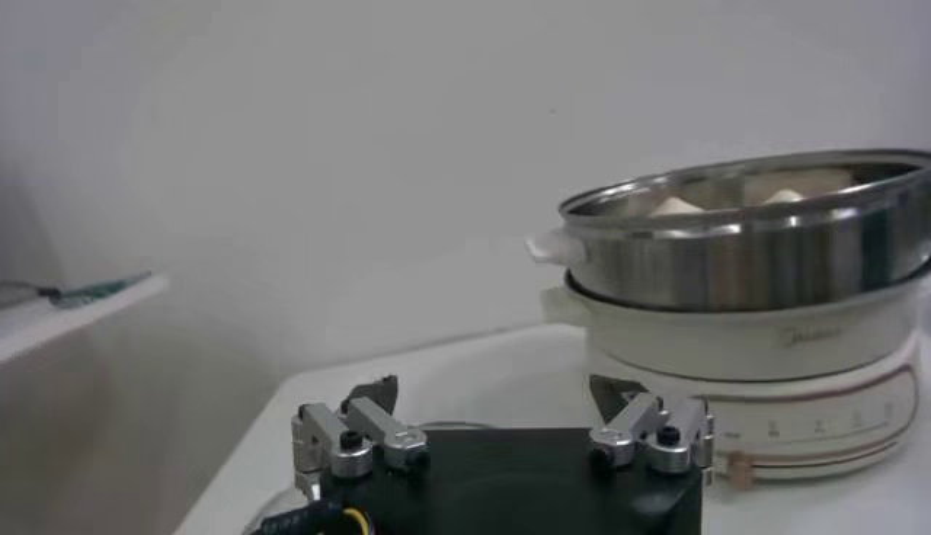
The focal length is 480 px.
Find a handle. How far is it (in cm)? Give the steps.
Pixel: (554, 247)
Edges: (531, 255), (582, 242)
Size in pixels = sqrt((582 - 531)^2 + (255 - 242)^2) = 53 px
Actual size ≈ 4.6 cm
Depth = focal length * actual size / size in pixels = 480 * 4.6 / 53 = 41.7 cm
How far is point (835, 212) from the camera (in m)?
0.301
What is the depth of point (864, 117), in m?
0.740
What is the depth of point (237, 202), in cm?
71.6
